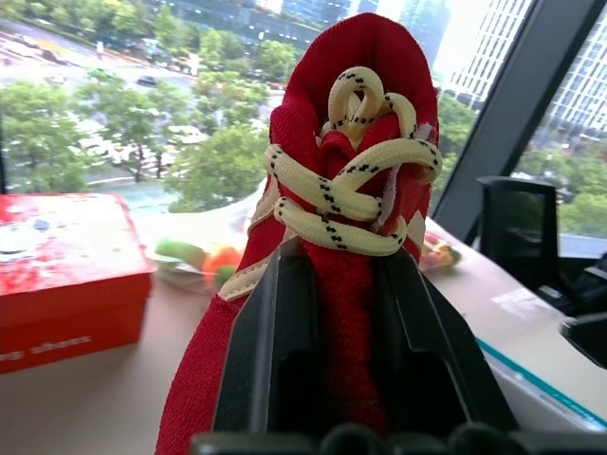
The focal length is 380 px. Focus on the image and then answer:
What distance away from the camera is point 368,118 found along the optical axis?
88mm

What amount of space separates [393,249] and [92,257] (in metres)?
0.28

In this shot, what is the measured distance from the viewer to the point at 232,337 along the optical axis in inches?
2.46

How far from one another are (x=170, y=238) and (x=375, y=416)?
1.207ft

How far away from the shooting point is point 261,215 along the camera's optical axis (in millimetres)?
106

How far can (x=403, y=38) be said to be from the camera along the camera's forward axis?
9.7 centimetres

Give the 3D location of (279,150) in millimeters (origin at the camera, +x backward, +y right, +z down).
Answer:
(-83, -5, -17)

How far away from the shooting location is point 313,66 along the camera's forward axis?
0.10 metres

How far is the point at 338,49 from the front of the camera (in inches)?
3.95

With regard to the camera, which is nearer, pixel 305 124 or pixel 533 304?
pixel 305 124

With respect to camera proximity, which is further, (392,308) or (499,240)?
(499,240)

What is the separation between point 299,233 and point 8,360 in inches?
12.17

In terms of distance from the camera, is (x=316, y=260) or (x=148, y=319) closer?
(x=316, y=260)

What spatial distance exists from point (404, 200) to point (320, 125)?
30 mm

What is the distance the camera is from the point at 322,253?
0.246ft

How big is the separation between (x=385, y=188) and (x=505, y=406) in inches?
1.79

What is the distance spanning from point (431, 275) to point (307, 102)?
55.3 cm

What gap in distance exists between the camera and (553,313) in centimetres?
60.4

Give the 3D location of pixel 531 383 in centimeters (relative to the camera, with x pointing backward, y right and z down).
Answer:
(-38.0, 23.5, 16.0)

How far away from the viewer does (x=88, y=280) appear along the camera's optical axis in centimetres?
26.4

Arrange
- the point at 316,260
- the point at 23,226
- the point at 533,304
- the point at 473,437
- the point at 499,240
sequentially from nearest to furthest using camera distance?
the point at 473,437 → the point at 316,260 → the point at 23,226 → the point at 533,304 → the point at 499,240

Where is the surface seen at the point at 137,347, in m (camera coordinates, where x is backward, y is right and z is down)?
(-0.331, -0.149, 0.107)

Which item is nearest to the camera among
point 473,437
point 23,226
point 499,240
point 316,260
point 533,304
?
point 473,437
